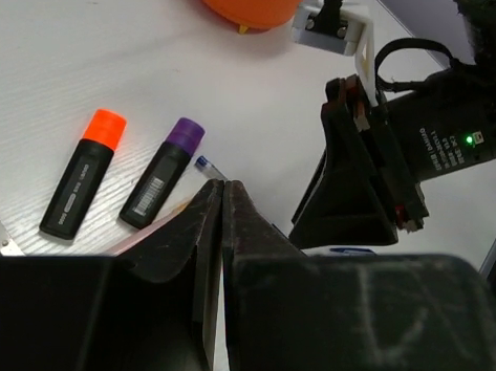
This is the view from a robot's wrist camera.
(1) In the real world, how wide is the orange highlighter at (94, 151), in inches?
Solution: Approx. 1.0 inches.
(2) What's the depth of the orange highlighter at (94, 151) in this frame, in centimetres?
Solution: Approx. 30.4 centimetres.
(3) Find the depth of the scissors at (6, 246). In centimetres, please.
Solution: Approx. 25.9 centimetres.
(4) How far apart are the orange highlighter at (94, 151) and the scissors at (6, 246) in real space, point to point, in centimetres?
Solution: Approx. 8.5 centimetres.
